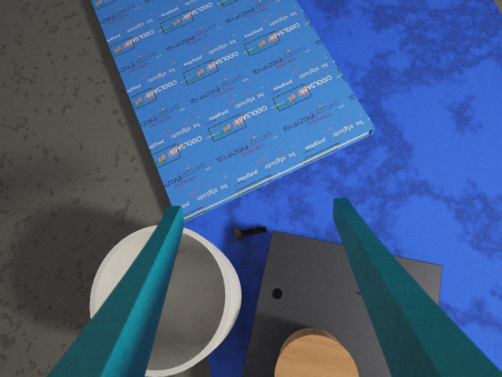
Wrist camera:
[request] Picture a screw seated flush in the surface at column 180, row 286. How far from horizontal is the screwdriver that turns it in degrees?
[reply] 90
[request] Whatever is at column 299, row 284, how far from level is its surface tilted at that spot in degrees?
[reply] 0
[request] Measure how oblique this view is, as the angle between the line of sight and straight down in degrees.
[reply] 17
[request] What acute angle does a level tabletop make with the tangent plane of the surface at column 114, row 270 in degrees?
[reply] 89
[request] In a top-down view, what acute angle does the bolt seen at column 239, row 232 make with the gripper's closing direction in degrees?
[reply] 6
